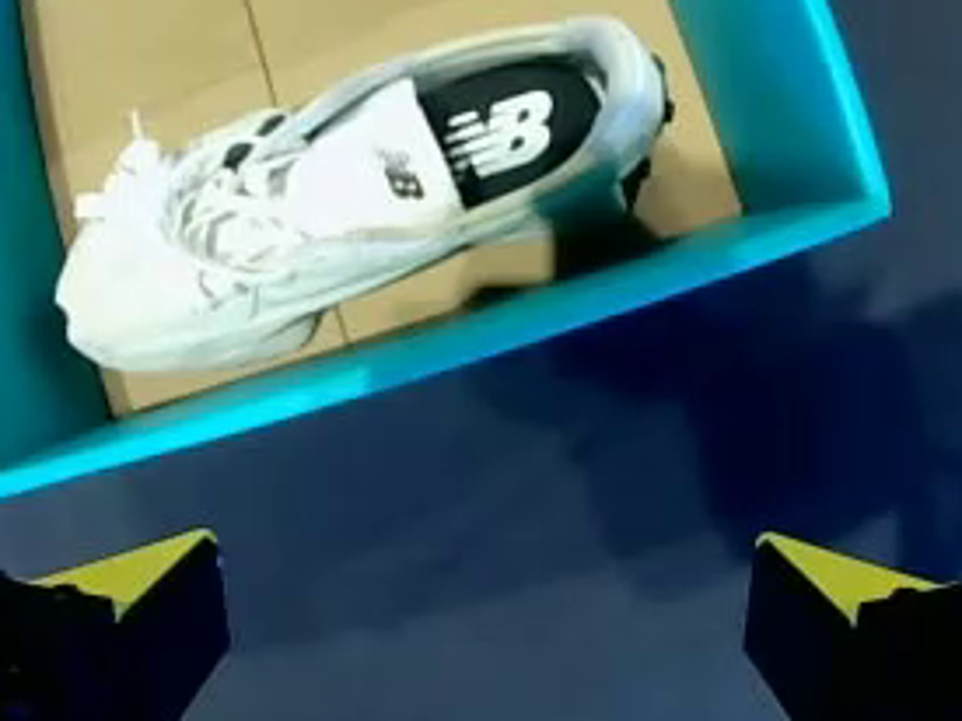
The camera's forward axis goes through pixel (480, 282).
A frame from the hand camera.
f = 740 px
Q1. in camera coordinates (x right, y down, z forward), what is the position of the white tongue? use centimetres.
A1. [-4.1, -3.8, 26.3]

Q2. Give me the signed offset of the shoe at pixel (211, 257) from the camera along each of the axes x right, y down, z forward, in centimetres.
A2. [-10.9, -0.9, 27.5]

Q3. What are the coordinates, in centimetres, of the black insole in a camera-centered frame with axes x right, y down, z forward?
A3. [0.7, -6.9, 31.4]

